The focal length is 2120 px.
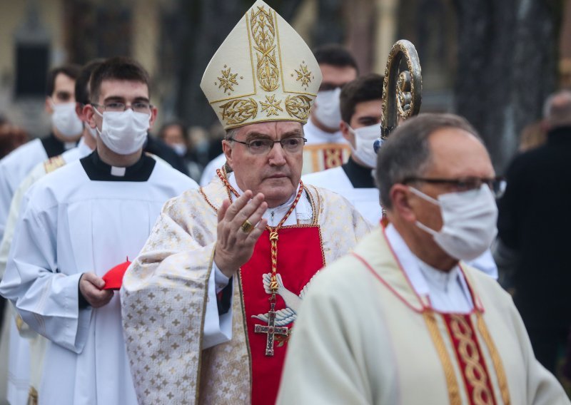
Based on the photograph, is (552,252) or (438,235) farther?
(552,252)

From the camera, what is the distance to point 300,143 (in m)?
8.90

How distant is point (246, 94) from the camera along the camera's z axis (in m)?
9.05

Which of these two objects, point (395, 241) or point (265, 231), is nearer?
point (395, 241)

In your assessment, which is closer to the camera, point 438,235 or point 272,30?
point 438,235

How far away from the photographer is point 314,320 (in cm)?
623

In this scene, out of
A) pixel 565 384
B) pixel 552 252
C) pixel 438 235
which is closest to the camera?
pixel 438 235

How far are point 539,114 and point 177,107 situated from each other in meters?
27.2

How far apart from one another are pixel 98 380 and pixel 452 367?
162 inches

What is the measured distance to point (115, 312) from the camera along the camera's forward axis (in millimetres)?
10281

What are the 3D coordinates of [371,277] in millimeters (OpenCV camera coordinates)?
(260, 228, 6406)

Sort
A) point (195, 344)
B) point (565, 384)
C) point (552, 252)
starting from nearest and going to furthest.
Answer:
point (195, 344) → point (552, 252) → point (565, 384)

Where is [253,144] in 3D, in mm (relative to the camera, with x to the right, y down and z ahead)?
(-136, -243, 8844)

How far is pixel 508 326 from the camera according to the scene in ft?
22.5

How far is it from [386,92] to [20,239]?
2105 mm

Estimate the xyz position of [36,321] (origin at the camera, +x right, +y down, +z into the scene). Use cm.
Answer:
(-120, 58, 1022)

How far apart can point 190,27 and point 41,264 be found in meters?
38.4

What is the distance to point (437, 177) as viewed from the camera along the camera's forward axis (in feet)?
21.0

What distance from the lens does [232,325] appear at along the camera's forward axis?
27.4 ft

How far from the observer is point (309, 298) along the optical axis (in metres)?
6.32

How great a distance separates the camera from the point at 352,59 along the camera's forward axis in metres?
14.5

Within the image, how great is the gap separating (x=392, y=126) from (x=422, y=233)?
9.62 ft

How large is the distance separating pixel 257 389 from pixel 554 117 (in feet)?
23.4
